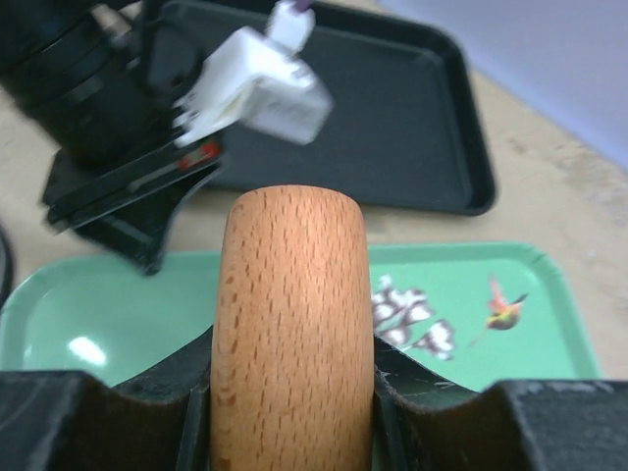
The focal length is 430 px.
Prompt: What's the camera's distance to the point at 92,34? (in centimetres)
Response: approx. 18.0 cm

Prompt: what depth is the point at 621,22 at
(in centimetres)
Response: approx. 43.8 cm

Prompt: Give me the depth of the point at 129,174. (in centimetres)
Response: approx. 20.5 cm

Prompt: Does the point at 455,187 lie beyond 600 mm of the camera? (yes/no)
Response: no

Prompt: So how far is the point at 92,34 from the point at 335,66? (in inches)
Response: approx. 12.1 in

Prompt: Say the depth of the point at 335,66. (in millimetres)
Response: approx. 449 mm

